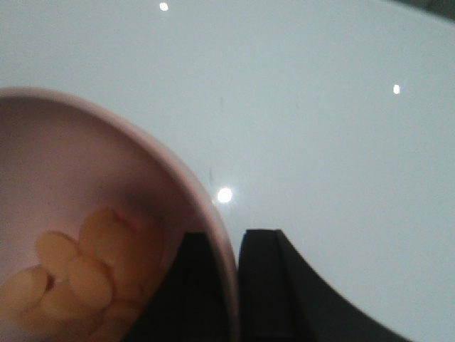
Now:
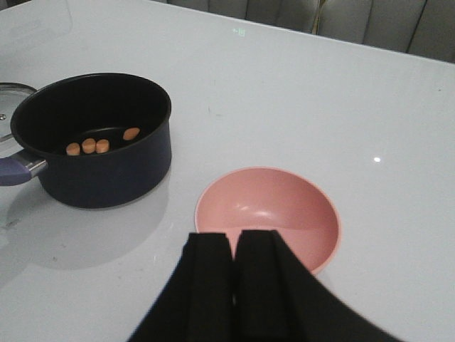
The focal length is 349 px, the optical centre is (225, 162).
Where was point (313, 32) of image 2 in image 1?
out of view
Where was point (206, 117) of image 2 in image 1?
[209, 197]
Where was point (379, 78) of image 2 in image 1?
out of view
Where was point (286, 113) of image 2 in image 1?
[337, 194]
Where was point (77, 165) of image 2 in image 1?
out of view
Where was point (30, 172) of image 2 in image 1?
out of view
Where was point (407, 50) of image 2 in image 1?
out of view
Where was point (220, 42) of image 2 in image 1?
[241, 25]
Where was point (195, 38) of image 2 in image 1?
[204, 15]
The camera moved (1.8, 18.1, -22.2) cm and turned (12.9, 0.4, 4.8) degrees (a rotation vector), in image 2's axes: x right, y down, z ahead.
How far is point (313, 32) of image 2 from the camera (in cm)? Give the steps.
Match in image 1: out of view, so can't triangulate
Depth by eye ~ 100.3 cm
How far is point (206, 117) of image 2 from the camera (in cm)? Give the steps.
Match in image 1: (209, 197)
Lens distortion: small
Without the rotation = (209, 197) rotated by (-12.9, -0.4, -4.8) degrees = (212, 281)
Disparity in y = 281 - 117 = 164 px
Pixels from centre = 281 - 162 = 119 px
Depth = (focal length * move down - pixels from centre * move ahead) / disparity = (349 * 18.1 - 119 * (-22.2)) / 164 = (6316.9 - (-2641.8)) / 164 = 8958.7 / 164 = 54.6 cm
